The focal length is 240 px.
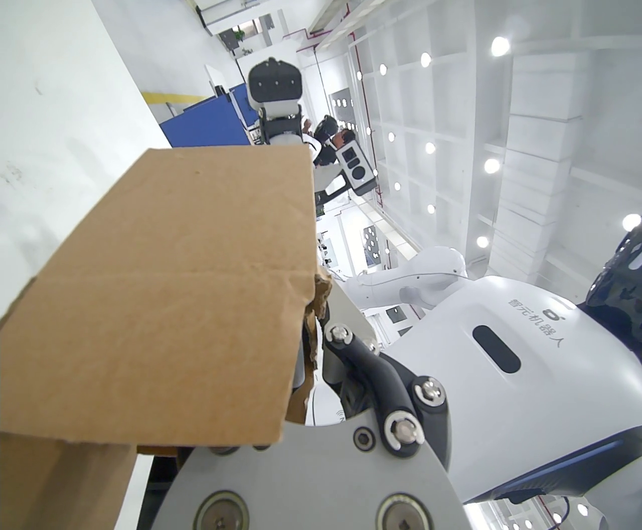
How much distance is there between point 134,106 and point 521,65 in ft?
21.801

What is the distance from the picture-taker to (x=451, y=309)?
36.5 centimetres

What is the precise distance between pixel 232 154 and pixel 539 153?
256.34 inches

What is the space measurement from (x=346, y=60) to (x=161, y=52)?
18.498 ft

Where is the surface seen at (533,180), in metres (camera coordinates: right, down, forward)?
(4.344, -1.778, 4.441)

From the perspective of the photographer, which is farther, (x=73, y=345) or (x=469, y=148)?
(x=469, y=148)

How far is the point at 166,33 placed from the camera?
2.768 metres

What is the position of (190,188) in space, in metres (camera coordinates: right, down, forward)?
(-0.046, -0.031, 0.089)

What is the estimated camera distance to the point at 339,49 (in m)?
6.123

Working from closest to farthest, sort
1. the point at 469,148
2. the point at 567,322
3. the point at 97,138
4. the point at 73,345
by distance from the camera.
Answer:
the point at 73,345, the point at 567,322, the point at 97,138, the point at 469,148

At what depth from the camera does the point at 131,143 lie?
1.303ft

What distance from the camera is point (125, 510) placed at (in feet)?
0.639

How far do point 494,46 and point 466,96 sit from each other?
917 mm

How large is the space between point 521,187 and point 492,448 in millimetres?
6337

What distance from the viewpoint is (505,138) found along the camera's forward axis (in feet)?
15.900

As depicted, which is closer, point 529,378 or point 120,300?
point 120,300

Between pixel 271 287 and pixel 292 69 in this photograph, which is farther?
pixel 292 69

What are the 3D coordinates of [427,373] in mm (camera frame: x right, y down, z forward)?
(160, 142, 329)

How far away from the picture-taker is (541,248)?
185.98 inches

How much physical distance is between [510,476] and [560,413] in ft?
0.286

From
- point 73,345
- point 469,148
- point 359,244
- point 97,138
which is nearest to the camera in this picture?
point 73,345

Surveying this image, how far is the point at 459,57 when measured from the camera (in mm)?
4246

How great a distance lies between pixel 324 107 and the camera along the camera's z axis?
6.659 metres
